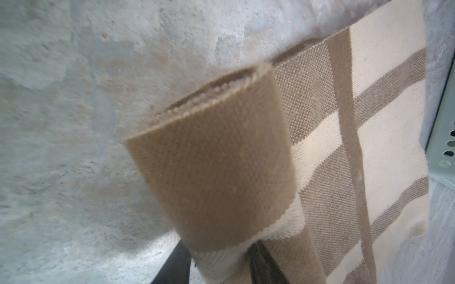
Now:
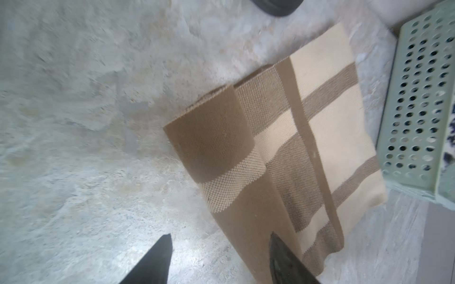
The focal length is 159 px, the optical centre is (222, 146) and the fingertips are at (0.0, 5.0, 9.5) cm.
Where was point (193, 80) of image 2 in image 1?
[211, 11]
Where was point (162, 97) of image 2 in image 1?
[158, 36]
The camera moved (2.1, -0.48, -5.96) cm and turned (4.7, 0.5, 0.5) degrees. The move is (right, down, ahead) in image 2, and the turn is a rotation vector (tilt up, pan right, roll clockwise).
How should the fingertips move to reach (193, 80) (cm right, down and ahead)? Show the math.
In image 1: (211, 11)
Lens distortion: small
Corrected for the turn = (211, 11) rotated by (-4.7, -0.5, -0.5) degrees = (209, 32)
Shift in y = 32 − 80 = -48 px
Pixels from centre = 32 − 146 = -114 px
Depth = (focal length × move down − pixels from centre × move ahead) ÷ shift = (159 × (-0.48) − (-114) × (-5.96)) ÷ (-48) = (-76.32 − 679.44) ÷ (-48) = -755.76 ÷ (-48) = 15.7 cm
Right of the camera ≈ -2.9 cm
Down from the camera ≈ -6.2 cm
From the fingertips = (right, down, depth) − fingertips = (-2.9, -6.2, 15.7) − (0.0, 5.0, 9.5) = (-2.9, -11.2, 6.2) cm
Between the fingers? no
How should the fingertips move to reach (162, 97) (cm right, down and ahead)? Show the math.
In image 1: (158, 36)
Lens distortion: small
Corrected for the turn = (158, 36) rotated by (-4.7, -0.5, -0.5) degrees = (159, 54)
Shift in y = 54 − 97 = -43 px
Pixels from centre = 54 − 146 = -92 px
Depth = (focal length × move down − pixels from centre × move ahead) ÷ shift = (159 × (-0.48) − (-92) × (-5.96)) ÷ (-43) = (-76.32 − 548.32) ÷ (-43) = -624.64 ÷ (-43) = 14.5 cm
Right of the camera ≈ -5.5 cm
Down from the camera ≈ -4.3 cm
From the fingertips = (right, down, depth) − fingertips = (-5.5, -4.3, 14.5) − (0.0, 5.0, 9.5) = (-5.5, -9.3, 5.0) cm
Between the fingers? no
